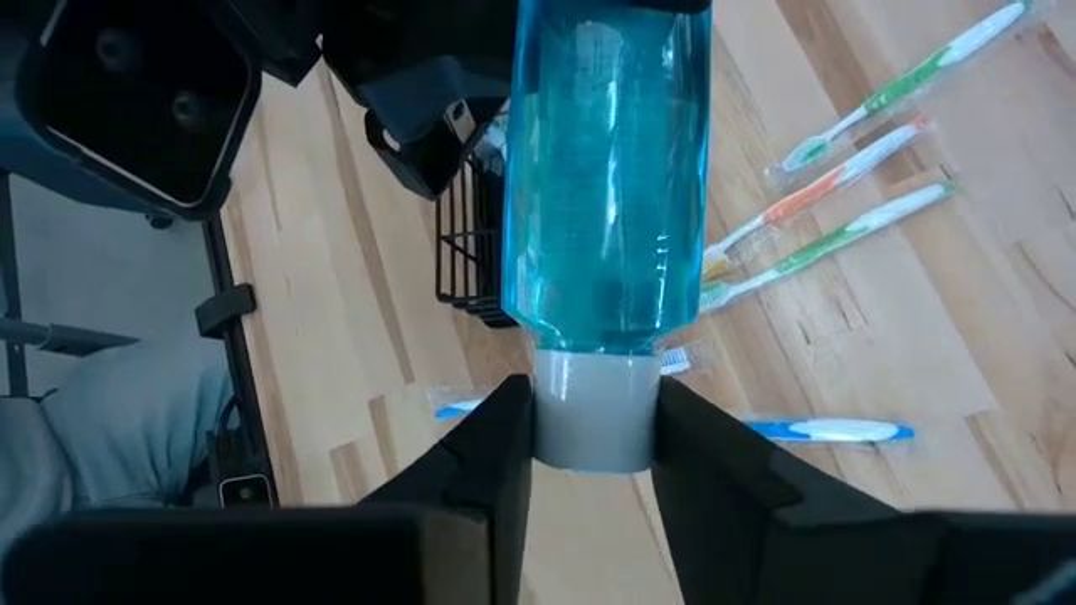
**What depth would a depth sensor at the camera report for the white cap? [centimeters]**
8.8 centimetres.

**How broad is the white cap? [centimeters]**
1.9 centimetres.

